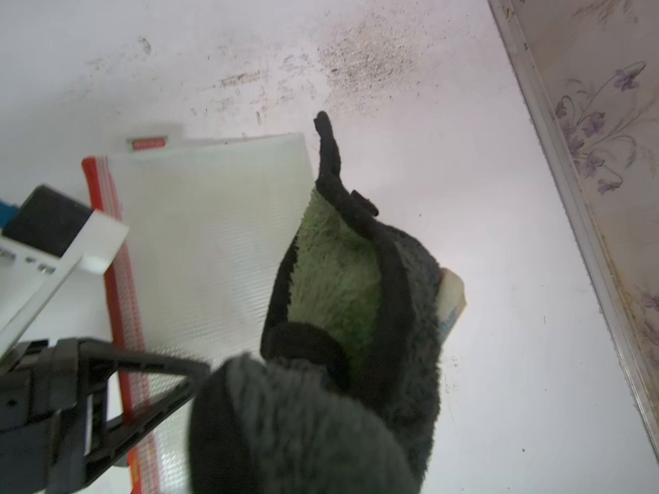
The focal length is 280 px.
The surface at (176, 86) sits 11 inches from the camera.
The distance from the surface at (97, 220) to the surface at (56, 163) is 6 inches.
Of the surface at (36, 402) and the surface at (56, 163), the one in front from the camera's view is the surface at (36, 402).
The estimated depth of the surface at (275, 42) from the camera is 11 inches.
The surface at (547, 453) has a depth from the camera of 10 inches.
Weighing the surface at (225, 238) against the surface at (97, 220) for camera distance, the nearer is the surface at (97, 220).
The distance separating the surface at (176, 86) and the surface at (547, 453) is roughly 19 inches.
